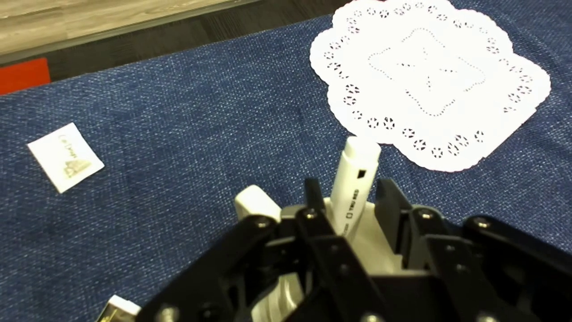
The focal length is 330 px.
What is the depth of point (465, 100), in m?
0.355
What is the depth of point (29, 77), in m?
1.290
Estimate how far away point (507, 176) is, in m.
0.313
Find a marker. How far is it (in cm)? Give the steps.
Position in the image: (362, 150)
Endpoints: (333, 181), (369, 191)
Apparent span = √((369 − 333)² + (191 − 181)²) = 37 px
True span ≈ 1.8 cm
Depth = focal length × true span ÷ apparent span = 330 × 1.8 ÷ 37 = 16.1 cm
